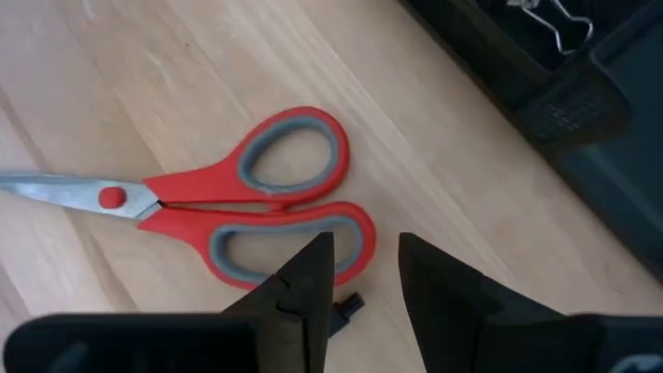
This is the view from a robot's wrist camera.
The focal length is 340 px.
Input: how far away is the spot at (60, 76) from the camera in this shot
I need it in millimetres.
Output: 164
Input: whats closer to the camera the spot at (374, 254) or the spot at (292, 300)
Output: spot at (292, 300)
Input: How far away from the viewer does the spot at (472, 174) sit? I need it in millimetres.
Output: 133
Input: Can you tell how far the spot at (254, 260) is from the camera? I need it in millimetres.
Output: 145
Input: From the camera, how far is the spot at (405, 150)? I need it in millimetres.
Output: 137
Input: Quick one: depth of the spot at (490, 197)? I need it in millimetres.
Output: 131
